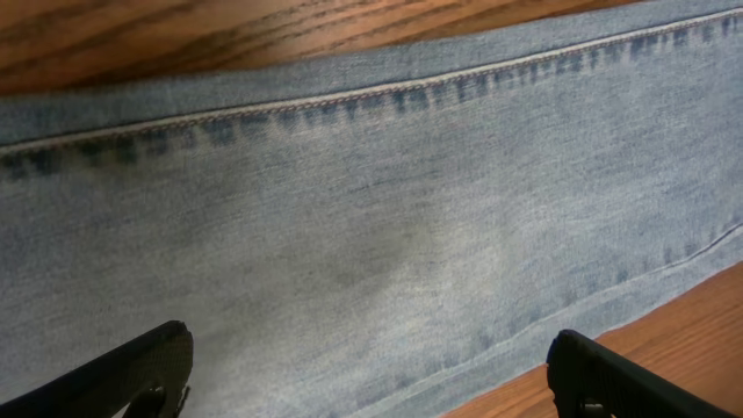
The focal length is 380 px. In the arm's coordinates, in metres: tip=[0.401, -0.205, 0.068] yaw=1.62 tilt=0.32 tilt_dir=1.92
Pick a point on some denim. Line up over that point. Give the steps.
Denim: at (372, 233)
Where the gripper would land: (318, 229)
Error right in the image ≈ 0.024 m
Error up in the image ≈ -0.005 m
Image right, in the arm's axes = (cos(yaw), sin(yaw)) = (cos(1.62), sin(1.62)) = (-0.049, 0.999)
Image up, in the arm's axes = (-sin(yaw), cos(yaw)) = (-0.999, -0.049)
Move = error right × image right + error up × image up = 0.024 × (-0.049, 0.999) + (-0.005) × (-0.999, -0.049) = (0.004, 0.024) m
Goal = tip + move = (0.401, -0.205) + (0.004, 0.024) = (0.405, -0.181) m
Length of the move = √(0.004² + 0.024²) = 0.024 m
Already lined up (within 0.02 m)? 0.024 ≥ 0.02, so no
